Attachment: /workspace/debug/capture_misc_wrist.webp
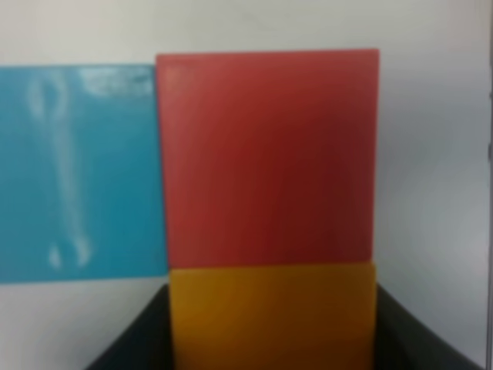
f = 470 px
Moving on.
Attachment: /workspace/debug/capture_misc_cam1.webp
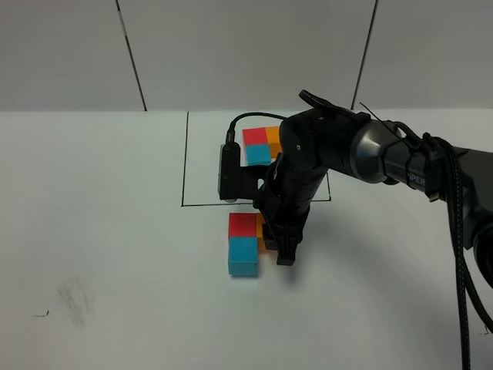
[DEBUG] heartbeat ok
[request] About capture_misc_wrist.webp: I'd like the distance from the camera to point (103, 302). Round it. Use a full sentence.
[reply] Looking through the camera, point (103, 302) is about 11 centimeters away.
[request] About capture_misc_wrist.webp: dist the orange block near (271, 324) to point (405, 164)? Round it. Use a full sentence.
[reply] The distance separating the orange block near (271, 324) and point (405, 164) is roughly 8 centimeters.
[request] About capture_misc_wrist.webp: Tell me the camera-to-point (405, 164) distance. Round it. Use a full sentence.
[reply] Point (405, 164) appears at a camera distance of 16 centimeters.
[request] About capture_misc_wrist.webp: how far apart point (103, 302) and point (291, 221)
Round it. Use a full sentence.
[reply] The direct distance between point (103, 302) and point (291, 221) works out to 5 centimeters.
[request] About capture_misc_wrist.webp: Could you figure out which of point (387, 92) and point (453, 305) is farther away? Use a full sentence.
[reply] From the camera's viewpoint, the farther of point (387, 92) and point (453, 305) is point (387, 92).
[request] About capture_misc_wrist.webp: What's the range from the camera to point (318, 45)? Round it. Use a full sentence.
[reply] The camera is separated from point (318, 45) by 16 centimeters.
